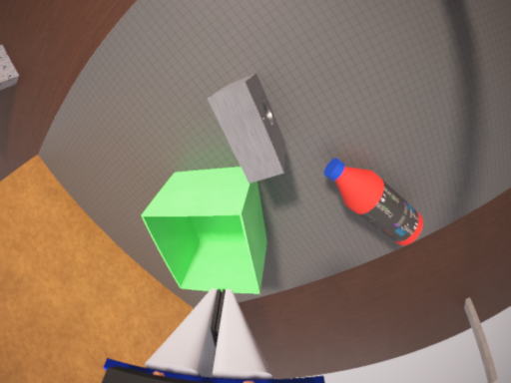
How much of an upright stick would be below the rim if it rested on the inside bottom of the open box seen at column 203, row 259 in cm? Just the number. 11.9
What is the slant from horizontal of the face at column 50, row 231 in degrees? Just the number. 90
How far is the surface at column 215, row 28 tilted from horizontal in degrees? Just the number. 0
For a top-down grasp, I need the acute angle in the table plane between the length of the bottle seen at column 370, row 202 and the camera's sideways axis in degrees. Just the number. 33
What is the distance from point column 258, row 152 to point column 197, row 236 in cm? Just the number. 27.7
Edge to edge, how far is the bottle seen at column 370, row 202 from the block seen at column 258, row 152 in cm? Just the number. 6.4
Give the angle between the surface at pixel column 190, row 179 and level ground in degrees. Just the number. 90
